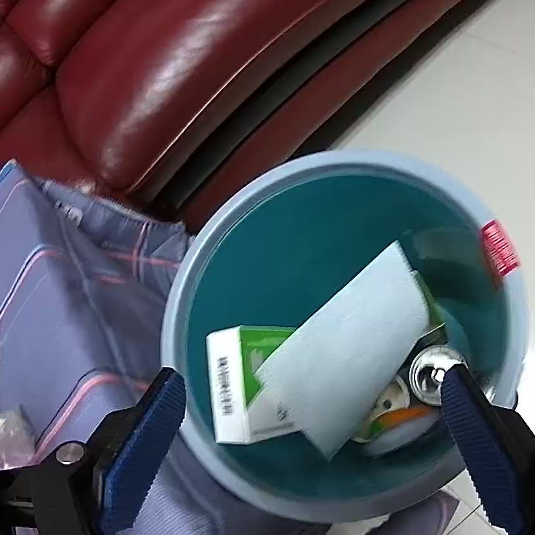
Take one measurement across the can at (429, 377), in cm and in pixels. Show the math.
Actual size ≈ 4.9 cm
Edges: (417, 398), (448, 346)
Size in the image = sqrt((448 - 417)^2 + (398 - 346)^2) = 61 px
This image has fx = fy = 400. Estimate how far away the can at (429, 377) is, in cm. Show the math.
Distance from the camera = focal length * actual size / size in the image = 400 * 4.9 / 61 = 32.1 cm
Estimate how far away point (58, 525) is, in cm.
4.8
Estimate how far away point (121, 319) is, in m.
0.290
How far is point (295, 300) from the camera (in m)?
0.361
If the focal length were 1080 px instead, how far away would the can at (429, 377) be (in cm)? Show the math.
Distance from the camera = focal length * actual size / size in the image = 1080 * 4.9 / 61 = 86.8 cm
